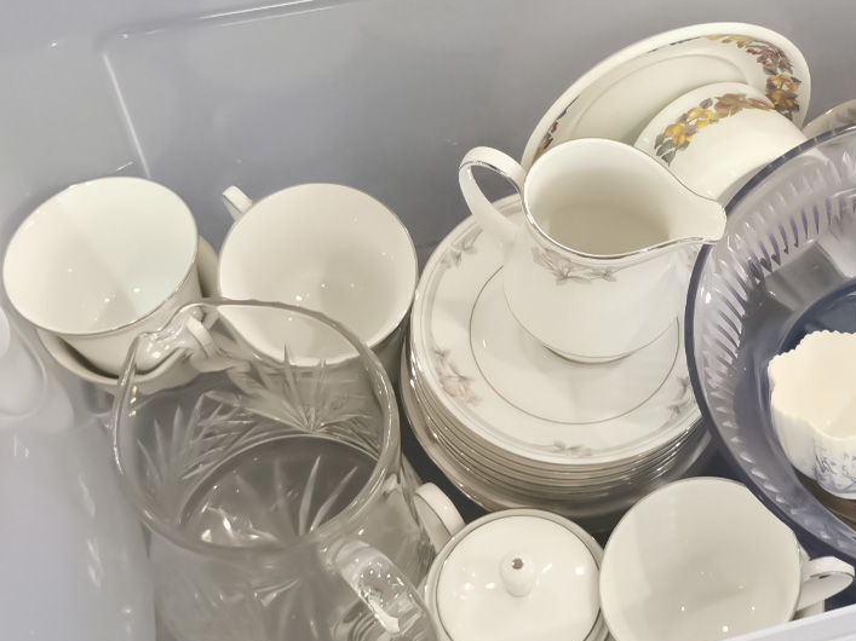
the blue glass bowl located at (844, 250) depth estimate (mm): 694
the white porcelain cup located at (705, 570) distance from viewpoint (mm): 673
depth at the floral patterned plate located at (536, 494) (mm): 682
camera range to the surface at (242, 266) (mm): 703
